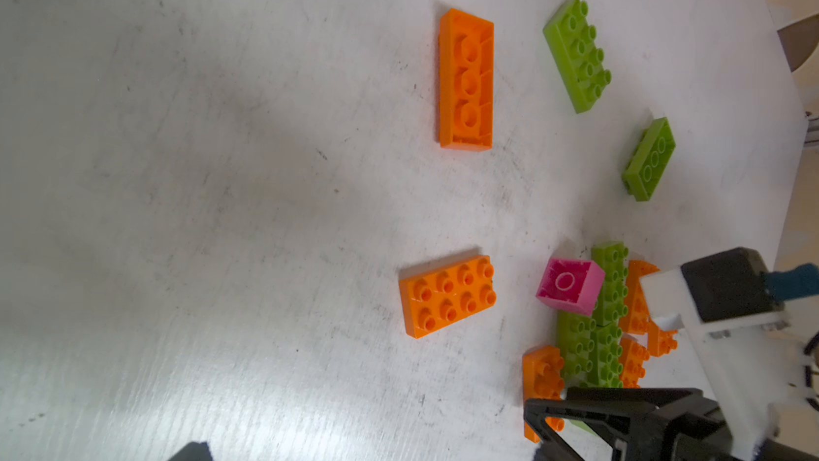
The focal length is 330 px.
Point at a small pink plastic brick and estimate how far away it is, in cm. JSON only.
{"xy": [569, 289], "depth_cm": 23.1}
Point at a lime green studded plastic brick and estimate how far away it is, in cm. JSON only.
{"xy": [569, 35], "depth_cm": 22.0}
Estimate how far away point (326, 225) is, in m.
0.164
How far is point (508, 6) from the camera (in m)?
0.207
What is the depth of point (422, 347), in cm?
20.1
